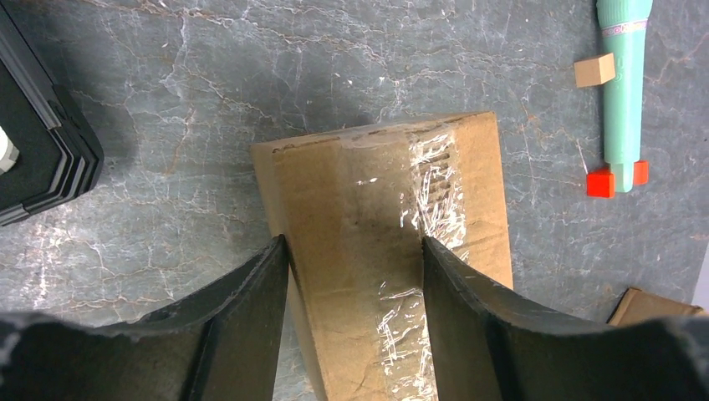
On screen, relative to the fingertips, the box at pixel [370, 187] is higher.
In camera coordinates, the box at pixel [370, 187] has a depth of 13.3cm.
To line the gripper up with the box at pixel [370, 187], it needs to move 0.6cm to the right.
